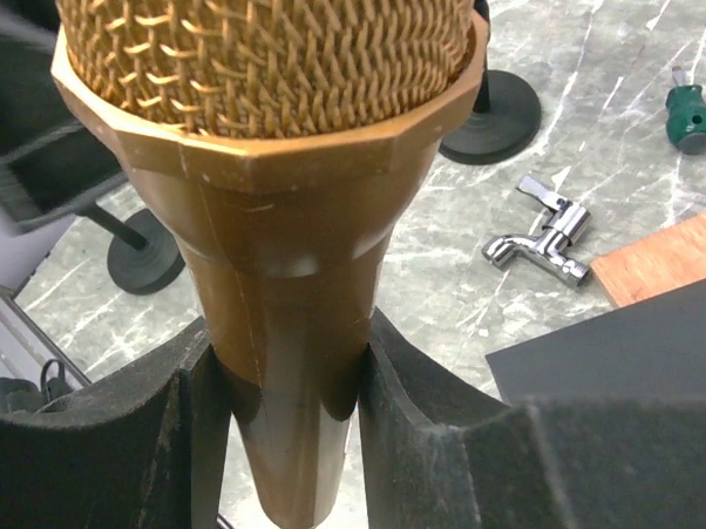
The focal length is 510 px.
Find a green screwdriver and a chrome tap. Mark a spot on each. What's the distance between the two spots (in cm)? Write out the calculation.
Green screwdriver: at (691, 124), depth ~ 41.3 cm
Chrome tap: at (542, 248), depth ~ 42.4 cm
Offset across the image ~ 15.6 cm
Depth offset = 42.4 - 41.3 = 1.1 cm
Straight-line distance = sqrt(offset across the image**2 + depth offset**2) = sqrt(15.6**2 + 1.1**2) = 15.6 cm
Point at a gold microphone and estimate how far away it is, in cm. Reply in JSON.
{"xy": [270, 83], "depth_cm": 5.3}
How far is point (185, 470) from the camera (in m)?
0.088
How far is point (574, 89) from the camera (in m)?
0.499
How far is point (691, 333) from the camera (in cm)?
34.2
